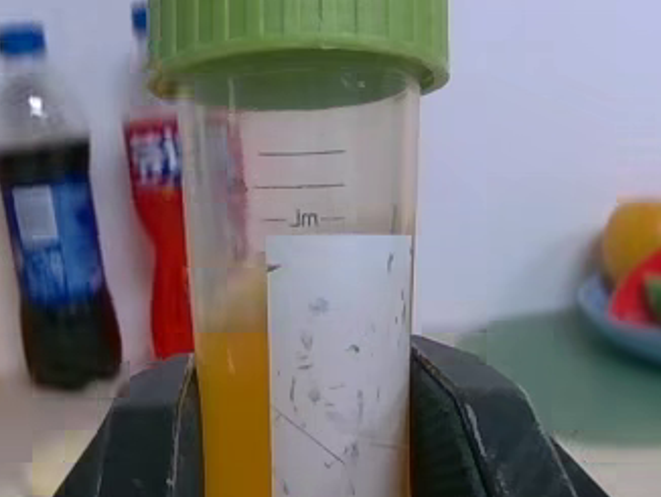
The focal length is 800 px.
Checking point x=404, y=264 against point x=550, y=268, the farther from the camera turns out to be point x=550, y=268.
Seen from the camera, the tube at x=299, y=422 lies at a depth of 8.3 centimeters.
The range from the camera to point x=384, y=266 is 8.5 centimeters.
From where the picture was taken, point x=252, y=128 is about 8.3 centimeters away.
